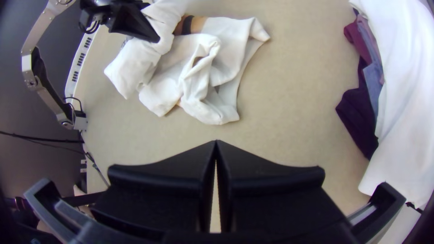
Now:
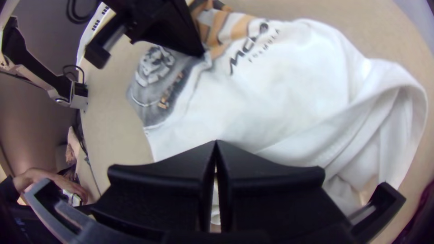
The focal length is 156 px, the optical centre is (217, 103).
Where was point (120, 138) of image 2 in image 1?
[117, 116]
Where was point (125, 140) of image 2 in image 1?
[121, 115]
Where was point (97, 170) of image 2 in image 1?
[104, 165]
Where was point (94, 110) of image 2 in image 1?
[94, 120]
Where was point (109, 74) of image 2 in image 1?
[101, 88]
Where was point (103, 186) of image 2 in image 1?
hidden
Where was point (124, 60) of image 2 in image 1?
hidden
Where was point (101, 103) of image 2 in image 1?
[99, 110]
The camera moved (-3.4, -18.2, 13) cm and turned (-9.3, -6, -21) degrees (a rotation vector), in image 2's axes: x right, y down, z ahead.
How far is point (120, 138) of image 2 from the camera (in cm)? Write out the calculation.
In image 1: (117, 116)
Lens distortion: too large to triangulate
Depth ≈ 25.1 cm
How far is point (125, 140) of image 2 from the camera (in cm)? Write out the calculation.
In image 1: (121, 115)
Lens distortion: too large to triangulate
Depth ≈ 24.3 cm
